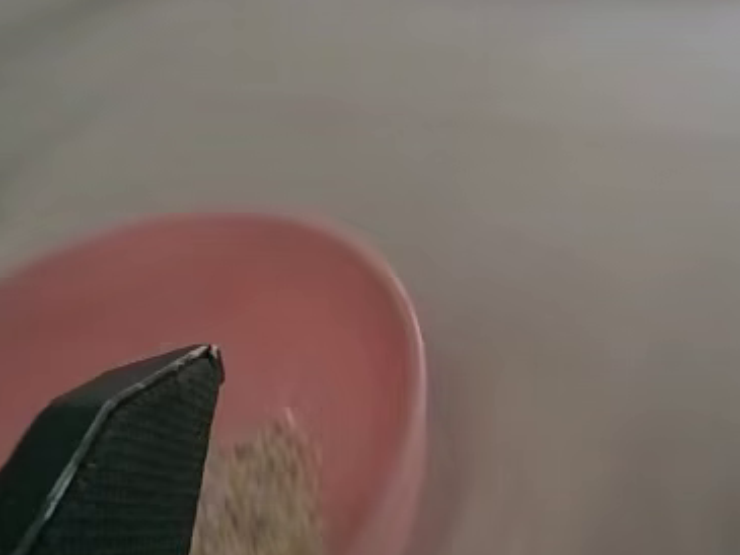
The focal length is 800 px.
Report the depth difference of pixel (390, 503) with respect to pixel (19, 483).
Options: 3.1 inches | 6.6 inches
3.1 inches
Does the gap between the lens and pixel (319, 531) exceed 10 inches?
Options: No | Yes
No
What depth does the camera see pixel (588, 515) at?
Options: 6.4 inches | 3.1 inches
6.4 inches
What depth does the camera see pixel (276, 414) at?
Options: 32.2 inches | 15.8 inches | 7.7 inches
7.7 inches
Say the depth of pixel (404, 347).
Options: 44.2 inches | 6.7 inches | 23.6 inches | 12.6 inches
6.7 inches
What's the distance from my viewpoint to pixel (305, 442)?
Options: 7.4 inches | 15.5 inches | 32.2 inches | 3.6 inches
7.4 inches
